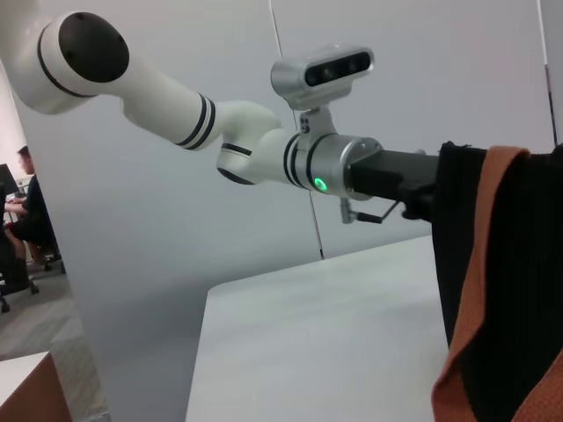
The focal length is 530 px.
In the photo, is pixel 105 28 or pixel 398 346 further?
pixel 398 346

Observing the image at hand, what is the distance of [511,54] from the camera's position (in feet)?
2.690

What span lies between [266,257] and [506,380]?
0.576 metres

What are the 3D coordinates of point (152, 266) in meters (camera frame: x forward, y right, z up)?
(0.843, -0.213, -0.086)

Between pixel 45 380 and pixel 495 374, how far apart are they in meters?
1.223

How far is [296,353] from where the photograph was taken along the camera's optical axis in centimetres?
56.5

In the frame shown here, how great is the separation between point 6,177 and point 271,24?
427.0 centimetres

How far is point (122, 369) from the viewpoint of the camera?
0.876 meters

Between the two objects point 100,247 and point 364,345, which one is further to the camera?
point 100,247

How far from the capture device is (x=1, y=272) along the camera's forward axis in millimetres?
4019

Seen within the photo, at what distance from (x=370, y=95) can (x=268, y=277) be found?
1.050 ft

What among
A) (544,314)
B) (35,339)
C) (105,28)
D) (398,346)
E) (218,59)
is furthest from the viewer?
(35,339)

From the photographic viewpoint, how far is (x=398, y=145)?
32.73 inches

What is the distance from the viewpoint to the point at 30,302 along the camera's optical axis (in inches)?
146.42

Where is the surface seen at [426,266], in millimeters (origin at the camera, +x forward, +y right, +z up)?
(735, 191, -75)

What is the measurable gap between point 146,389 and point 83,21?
63.4cm

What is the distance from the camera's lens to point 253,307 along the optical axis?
71.9 cm

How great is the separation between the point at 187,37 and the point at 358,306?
1.472 feet

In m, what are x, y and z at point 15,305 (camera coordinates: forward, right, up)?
(3.724, -1.883, -0.647)

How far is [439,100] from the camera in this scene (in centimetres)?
82.4

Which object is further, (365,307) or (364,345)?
(365,307)

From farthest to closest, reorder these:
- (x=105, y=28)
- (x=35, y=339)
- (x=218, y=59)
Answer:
1. (x=35, y=339)
2. (x=218, y=59)
3. (x=105, y=28)

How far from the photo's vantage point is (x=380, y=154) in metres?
0.471
